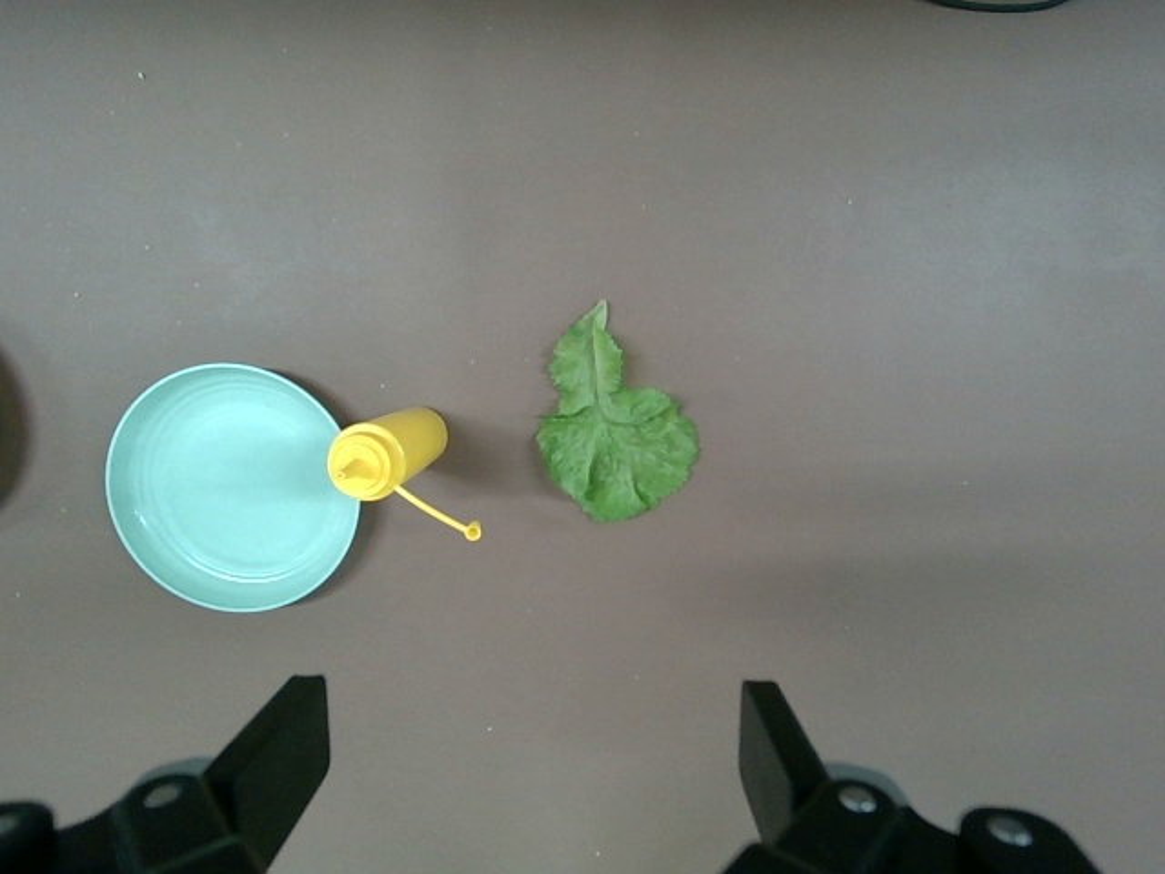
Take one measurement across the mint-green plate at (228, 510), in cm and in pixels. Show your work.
True size: about 19.6 cm
Opposite edges: (196, 368), (262, 609)
Size in the image = sqrt((262 - 196)^2 + (609 - 368)^2) = 250 px
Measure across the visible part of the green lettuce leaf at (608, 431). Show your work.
True size: about 14.3 cm
Opposite edges: (554, 355), (659, 501)
Size in the image = sqrt((659 - 554)^2 + (501 - 355)^2) = 180 px
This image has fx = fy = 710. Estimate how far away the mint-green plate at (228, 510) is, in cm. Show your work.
Depth = focal length * true size / size in the image = 710 * 19.6 / 250 = 55.7 cm
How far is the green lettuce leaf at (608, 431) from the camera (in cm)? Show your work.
Depth = focal length * true size / size in the image = 710 * 14.3 / 180 = 56.4 cm
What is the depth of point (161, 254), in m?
0.54
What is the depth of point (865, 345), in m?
0.55
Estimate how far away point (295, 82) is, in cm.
52.6
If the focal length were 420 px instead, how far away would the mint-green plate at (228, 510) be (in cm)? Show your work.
Depth = focal length * true size / size in the image = 420 * 19.6 / 250 = 32.9 cm
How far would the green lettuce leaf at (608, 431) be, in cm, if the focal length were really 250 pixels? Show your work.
Depth = focal length * true size / size in the image = 250 * 14.3 / 180 = 19.9 cm
